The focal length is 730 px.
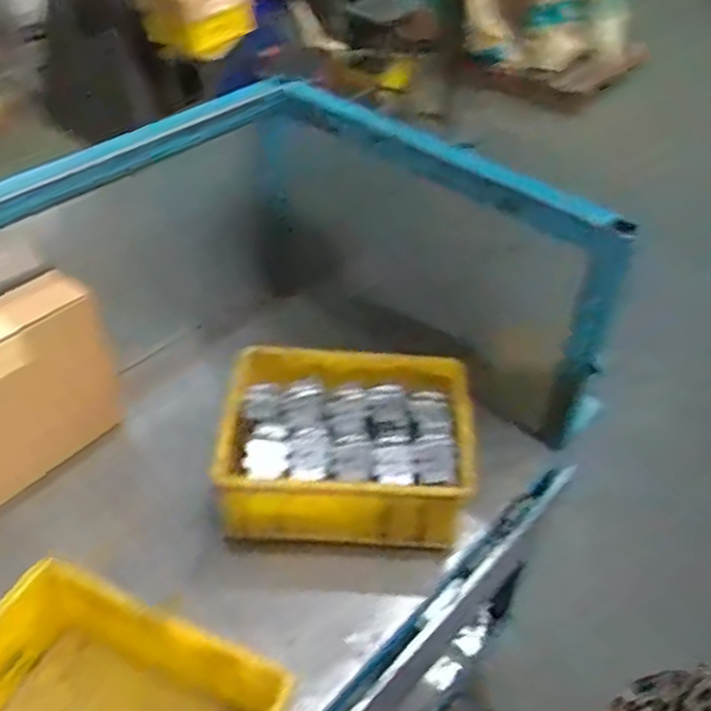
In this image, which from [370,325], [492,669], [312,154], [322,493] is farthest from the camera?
[492,669]

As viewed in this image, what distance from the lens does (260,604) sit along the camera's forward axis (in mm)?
972

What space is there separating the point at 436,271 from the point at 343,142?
23.4 cm

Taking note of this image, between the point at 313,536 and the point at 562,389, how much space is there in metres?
0.54

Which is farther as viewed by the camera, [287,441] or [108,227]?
[108,227]

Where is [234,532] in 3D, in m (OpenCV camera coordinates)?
(-0.159, 0.233, 0.969)

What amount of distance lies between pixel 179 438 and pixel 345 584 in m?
0.35

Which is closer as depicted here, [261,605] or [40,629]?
[40,629]

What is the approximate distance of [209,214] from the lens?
1217 mm

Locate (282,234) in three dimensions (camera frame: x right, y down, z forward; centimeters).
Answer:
(-11.9, -19.7, 120.0)

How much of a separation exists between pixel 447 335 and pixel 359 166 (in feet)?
1.01

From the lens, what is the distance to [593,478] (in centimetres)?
168.3

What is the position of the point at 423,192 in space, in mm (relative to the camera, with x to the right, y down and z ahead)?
(96, -232, 1047)

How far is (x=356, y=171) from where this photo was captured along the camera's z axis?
1.08m

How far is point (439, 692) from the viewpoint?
138.9 cm

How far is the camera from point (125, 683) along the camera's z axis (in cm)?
84.5

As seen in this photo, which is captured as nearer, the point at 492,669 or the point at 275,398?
the point at 275,398

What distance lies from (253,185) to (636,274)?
2.348 feet

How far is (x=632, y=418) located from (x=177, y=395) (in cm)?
100.6

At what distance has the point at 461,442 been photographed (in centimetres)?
99.9

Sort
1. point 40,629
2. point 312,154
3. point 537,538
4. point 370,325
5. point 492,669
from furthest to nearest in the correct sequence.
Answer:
point 537,538, point 492,669, point 370,325, point 312,154, point 40,629

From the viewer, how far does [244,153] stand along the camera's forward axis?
1143 millimetres

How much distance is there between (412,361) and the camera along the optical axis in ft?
3.56
